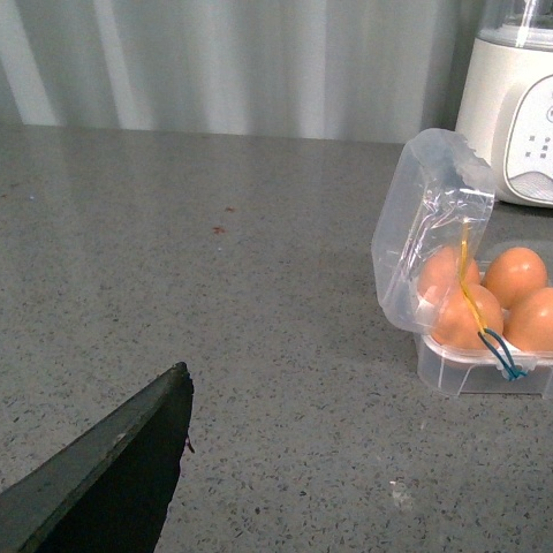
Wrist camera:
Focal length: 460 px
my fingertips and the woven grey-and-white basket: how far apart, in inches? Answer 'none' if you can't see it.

none

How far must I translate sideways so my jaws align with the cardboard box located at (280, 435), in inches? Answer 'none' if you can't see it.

none

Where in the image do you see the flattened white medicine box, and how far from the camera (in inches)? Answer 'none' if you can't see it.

none

